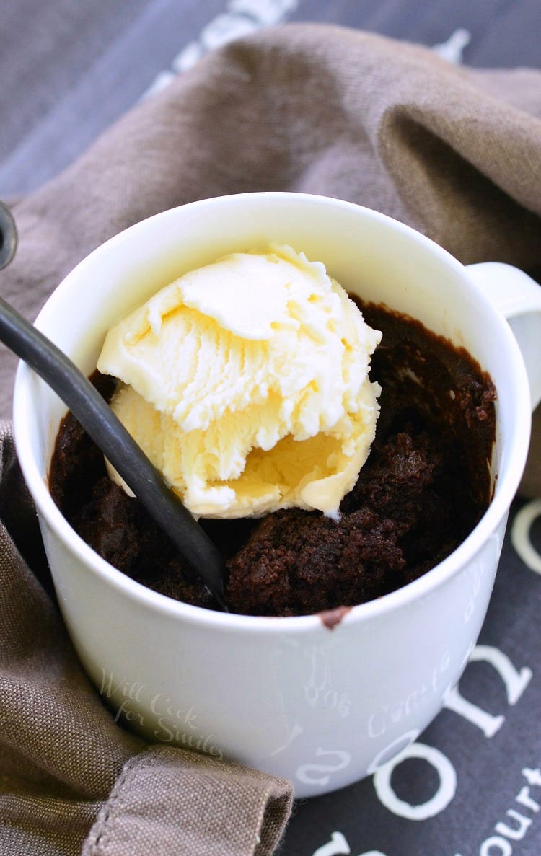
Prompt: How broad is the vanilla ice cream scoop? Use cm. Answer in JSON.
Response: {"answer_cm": 4.9}

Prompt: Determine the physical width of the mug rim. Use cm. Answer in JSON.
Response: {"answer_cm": 8.2}

